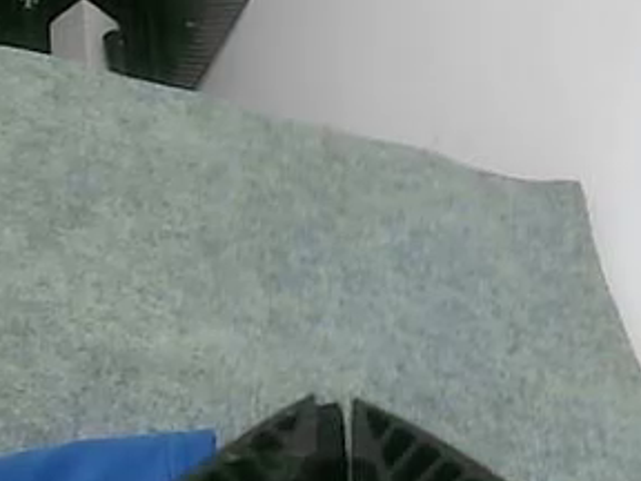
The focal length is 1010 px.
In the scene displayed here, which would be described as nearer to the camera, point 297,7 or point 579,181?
point 579,181

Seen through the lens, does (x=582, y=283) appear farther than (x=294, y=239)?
Yes

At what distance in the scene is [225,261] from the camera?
470mm

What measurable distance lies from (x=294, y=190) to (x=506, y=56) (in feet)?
0.917

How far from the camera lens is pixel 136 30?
1340 mm

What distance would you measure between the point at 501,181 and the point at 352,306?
0.161m

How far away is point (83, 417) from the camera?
393mm

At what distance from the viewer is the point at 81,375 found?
403mm

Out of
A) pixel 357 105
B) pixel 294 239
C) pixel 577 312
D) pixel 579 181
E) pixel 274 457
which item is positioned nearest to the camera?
pixel 274 457

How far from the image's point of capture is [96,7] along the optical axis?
1.368 meters

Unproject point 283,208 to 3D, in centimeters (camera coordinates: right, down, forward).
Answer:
(-1.8, -1.6, 50.8)

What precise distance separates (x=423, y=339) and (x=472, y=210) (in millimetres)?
108

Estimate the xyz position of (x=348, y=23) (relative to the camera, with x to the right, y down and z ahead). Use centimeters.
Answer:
(2.6, -19.8, 93.5)

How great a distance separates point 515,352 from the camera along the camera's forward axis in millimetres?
523

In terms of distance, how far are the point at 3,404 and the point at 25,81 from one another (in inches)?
6.46

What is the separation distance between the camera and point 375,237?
52.4 centimetres

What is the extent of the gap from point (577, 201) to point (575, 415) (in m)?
0.165

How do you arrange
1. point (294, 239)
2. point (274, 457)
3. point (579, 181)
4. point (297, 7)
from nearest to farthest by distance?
point (274, 457), point (294, 239), point (579, 181), point (297, 7)

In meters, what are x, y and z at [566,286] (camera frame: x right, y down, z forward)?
(0.142, 0.026, 0.574)

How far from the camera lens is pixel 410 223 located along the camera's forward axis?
0.544 metres

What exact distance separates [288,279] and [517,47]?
12.79 inches

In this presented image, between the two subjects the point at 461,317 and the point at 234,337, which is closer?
the point at 234,337

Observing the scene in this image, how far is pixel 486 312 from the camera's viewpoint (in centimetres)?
53.0
